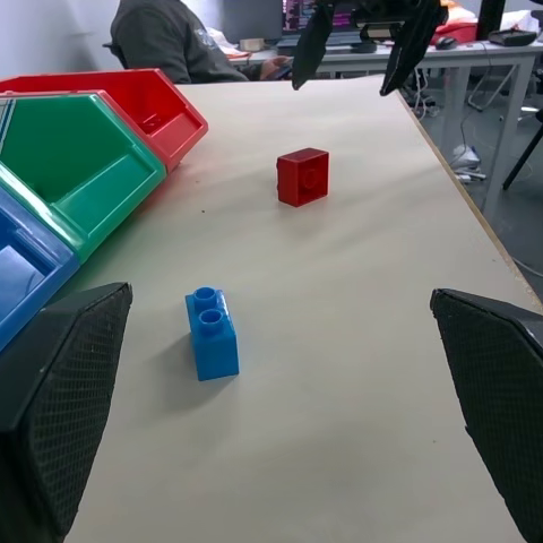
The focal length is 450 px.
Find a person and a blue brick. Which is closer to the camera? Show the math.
Person: pixel (156, 40), depth ~ 103.5 cm
Blue brick: pixel (212, 332), depth ~ 16.7 cm
Depths: 16.7 < 103.5
Closer: blue brick
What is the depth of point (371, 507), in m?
0.126
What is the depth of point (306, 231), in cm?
27.9
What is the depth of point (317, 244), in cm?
26.2
